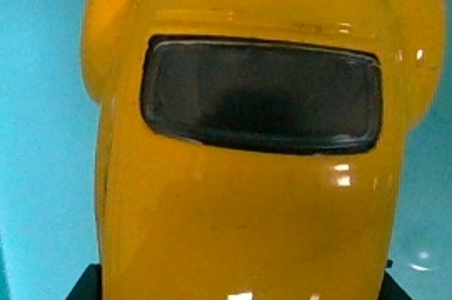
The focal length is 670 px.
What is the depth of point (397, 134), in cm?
7.5
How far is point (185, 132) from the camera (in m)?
0.07
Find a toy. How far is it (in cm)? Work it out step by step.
Pixel: (264, 44)
Endpoints: (100, 119), (404, 141)
Span in pixels = sqrt((404 - 100)^2 + (141 - 119)^2) = 305 px
Physical span: about 3.5 cm
Depth = focal length * physical span / span in pixels = 670 * 3.5 / 305 = 7.7 cm
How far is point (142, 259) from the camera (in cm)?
7.8
